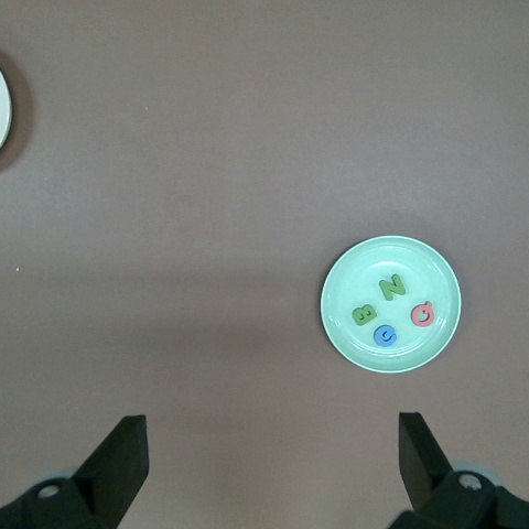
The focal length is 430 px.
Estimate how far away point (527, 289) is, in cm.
62.0
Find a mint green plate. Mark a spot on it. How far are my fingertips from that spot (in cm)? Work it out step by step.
Where the fingertips would meet: pixel (272, 421), depth ≈ 16.4 cm
Mint green plate: pixel (390, 298), depth ≈ 62.5 cm
Ahead = object depth − fingertip depth = 62.5 − 16.4 = 46.1 cm
Right of the fingertips ≈ 14.2 cm
Down from the fingertips ≈ -1.3 cm
Total distance = √(ahead² + right² + down²) = √(46.1² + 14.2² + (-1.3)²) = 48.3 cm
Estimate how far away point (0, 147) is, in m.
0.609
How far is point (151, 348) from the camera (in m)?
0.648
